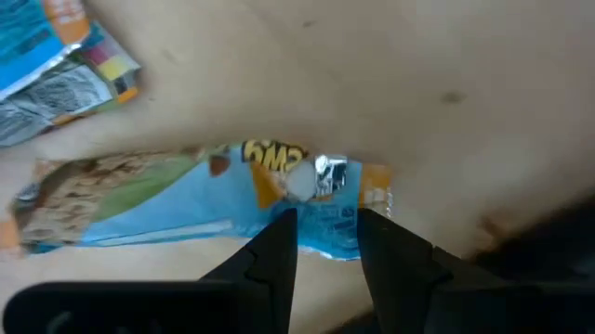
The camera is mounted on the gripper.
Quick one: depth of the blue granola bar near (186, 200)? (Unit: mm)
95
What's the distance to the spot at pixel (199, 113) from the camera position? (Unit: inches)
3.9
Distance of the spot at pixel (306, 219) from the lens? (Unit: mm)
100
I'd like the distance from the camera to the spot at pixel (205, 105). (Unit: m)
0.096
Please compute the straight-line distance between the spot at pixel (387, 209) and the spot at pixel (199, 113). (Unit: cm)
7.2
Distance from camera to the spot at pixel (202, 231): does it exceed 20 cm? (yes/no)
No.
